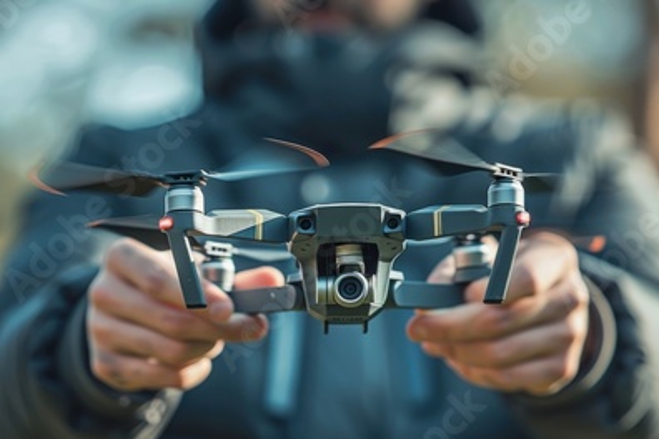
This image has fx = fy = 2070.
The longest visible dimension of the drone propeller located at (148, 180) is 0.7 ft.
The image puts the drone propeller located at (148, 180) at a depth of 4.5 ft.
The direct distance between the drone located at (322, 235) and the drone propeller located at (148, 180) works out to 0.4 ft.
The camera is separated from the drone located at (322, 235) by 4.3 ft.
